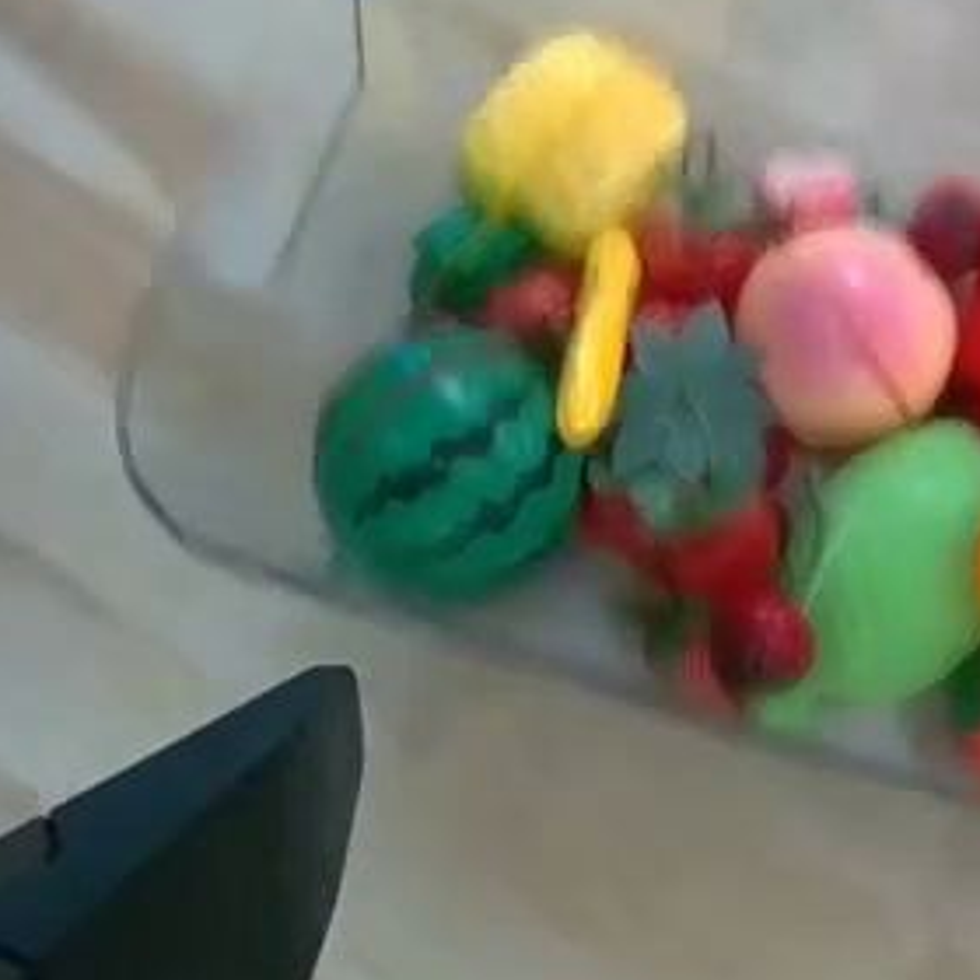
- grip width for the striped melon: 0.052m.
